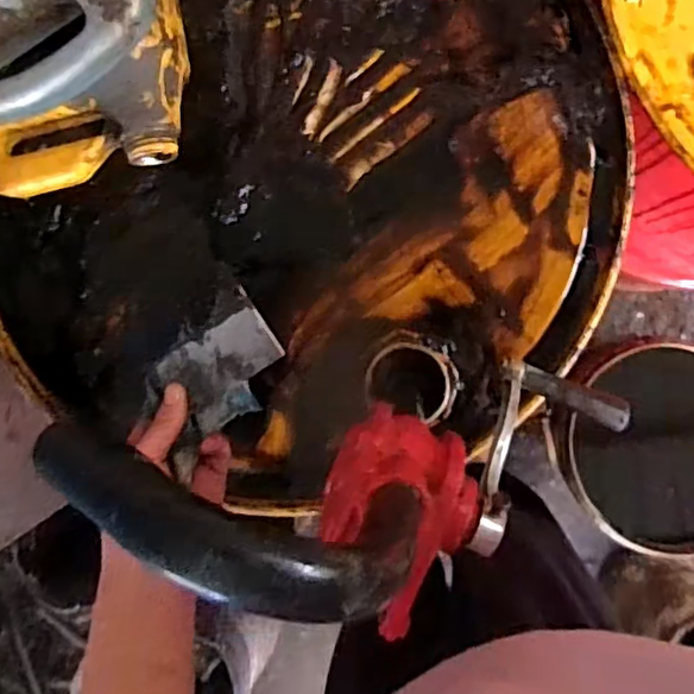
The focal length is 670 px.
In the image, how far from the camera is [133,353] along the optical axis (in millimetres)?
563

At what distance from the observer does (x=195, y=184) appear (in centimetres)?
54.6

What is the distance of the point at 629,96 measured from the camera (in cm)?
50.3

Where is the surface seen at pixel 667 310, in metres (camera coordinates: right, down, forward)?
(0.646, -0.086, 1.321)

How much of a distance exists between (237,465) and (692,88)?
0.488 metres

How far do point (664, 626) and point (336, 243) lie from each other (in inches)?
34.53

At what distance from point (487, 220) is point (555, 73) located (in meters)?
0.138

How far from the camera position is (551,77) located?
520mm

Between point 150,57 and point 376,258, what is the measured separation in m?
0.232

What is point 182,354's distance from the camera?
466mm

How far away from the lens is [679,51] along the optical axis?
506 mm

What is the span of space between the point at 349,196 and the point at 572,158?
187 mm

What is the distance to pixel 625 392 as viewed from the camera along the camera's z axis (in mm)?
895

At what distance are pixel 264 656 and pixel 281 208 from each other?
1057mm

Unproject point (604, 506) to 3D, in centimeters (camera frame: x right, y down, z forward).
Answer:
(36.8, 21.1, 99.0)

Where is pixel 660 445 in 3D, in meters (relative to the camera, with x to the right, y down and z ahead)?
(0.413, 0.116, 0.897)

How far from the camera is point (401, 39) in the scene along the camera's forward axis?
526 mm

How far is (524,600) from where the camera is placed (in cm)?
87.5
